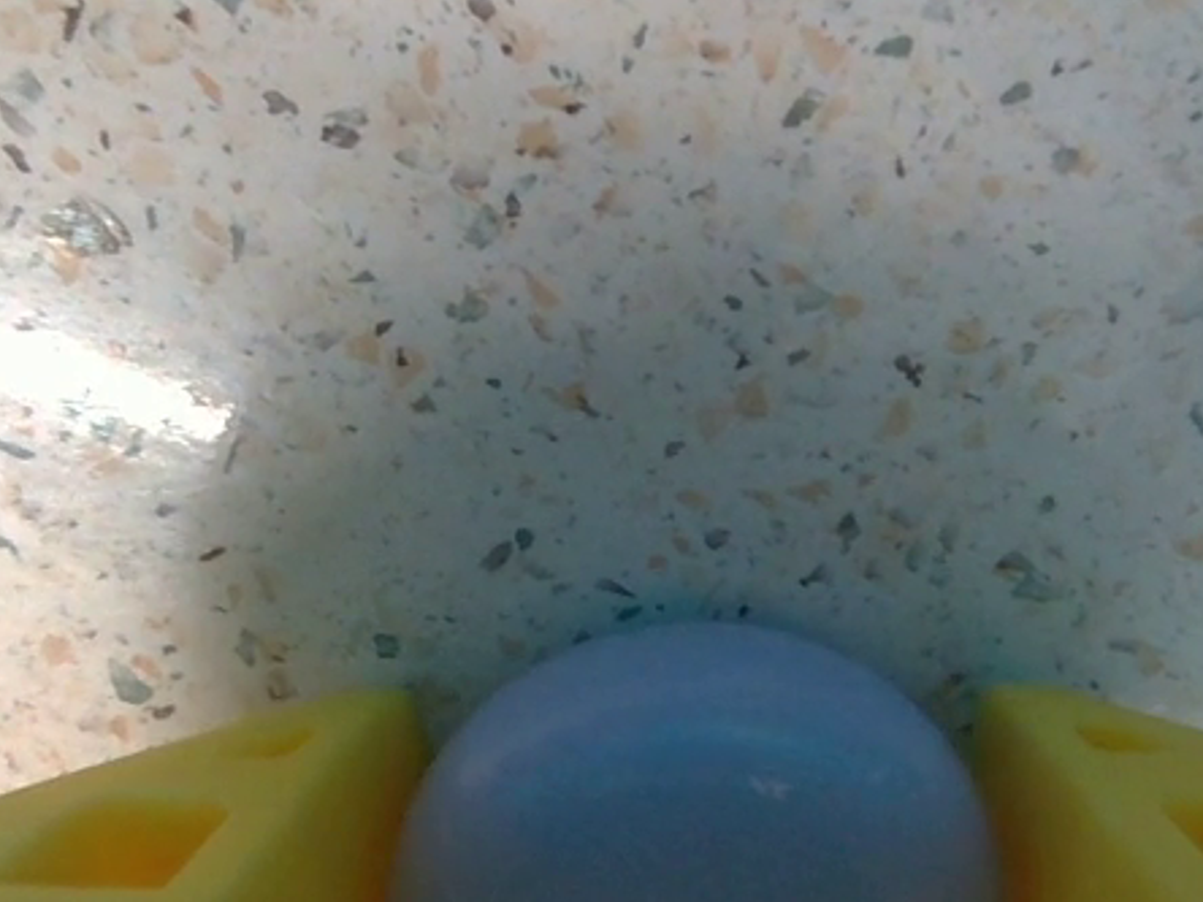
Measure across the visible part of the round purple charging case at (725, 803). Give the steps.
Actual size ≈ 4.2 cm
Edges: (415, 803), (979, 803)
Apparent size = 979 − 415 = 564 px
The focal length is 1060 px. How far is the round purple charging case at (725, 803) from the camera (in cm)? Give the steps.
Distance = focal length × actual size ÷ apparent size = 1060 × 4.2 ÷ 564 = 7.9 cm
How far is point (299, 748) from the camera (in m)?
0.077
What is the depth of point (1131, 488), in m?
0.087
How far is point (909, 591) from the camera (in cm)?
8.9
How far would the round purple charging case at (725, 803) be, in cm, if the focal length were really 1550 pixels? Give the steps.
Distance = focal length × actual size ÷ apparent size = 1550 × 4.2 ÷ 564 = 11.5 cm
